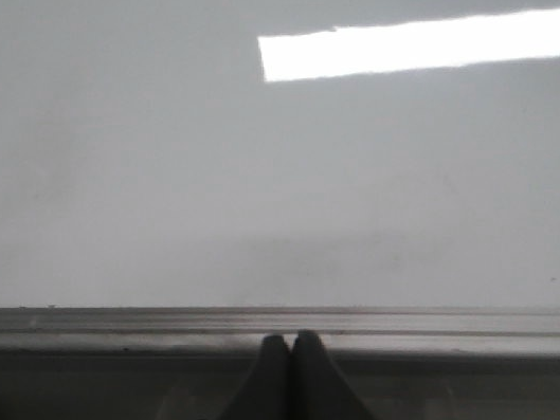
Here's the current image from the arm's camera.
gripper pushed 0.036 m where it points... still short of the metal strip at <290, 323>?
yes
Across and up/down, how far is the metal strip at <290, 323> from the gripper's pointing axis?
left by 0.001 m / down by 0.037 m
